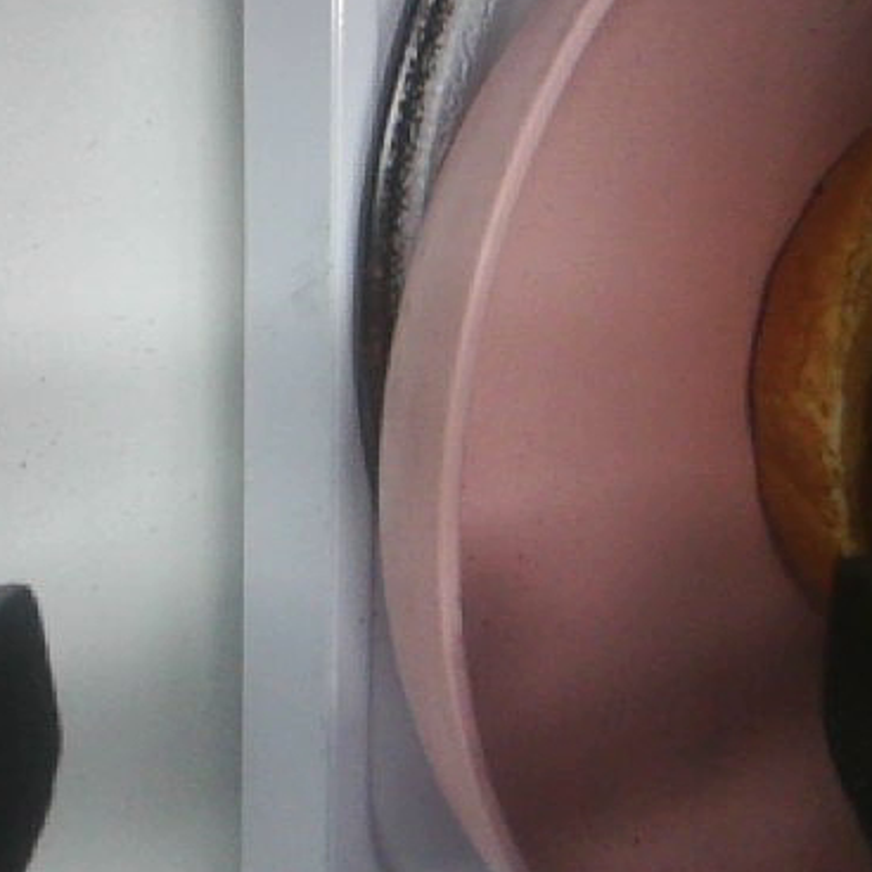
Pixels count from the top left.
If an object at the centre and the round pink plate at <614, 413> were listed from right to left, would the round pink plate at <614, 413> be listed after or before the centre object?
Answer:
before
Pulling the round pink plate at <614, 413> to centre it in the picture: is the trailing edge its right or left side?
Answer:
right
